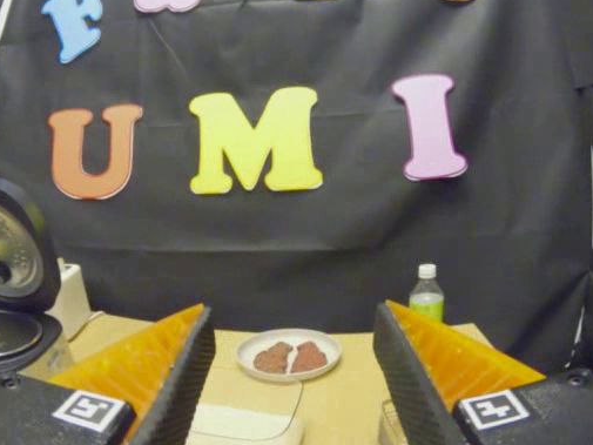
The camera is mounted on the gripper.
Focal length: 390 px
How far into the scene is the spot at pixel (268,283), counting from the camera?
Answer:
About 38.0 in from the camera.
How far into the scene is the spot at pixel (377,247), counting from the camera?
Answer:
About 36.6 in from the camera.
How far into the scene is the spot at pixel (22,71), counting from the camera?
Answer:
About 35.1 in from the camera.
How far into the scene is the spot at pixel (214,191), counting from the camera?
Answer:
About 37.5 in from the camera.
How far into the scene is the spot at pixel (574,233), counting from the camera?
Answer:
About 31.4 in from the camera.
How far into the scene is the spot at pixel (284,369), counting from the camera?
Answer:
About 24.7 in from the camera.
